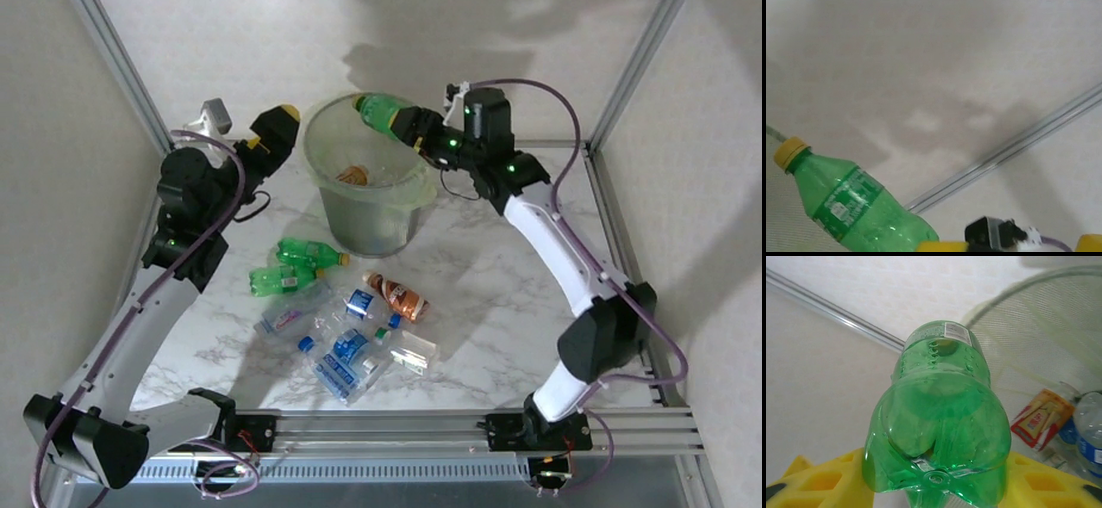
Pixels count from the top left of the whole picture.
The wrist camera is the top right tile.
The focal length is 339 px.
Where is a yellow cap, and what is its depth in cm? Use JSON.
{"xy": [791, 152], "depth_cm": 29.0}
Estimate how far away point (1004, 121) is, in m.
0.80
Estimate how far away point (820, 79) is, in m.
0.53
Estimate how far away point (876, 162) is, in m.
0.76
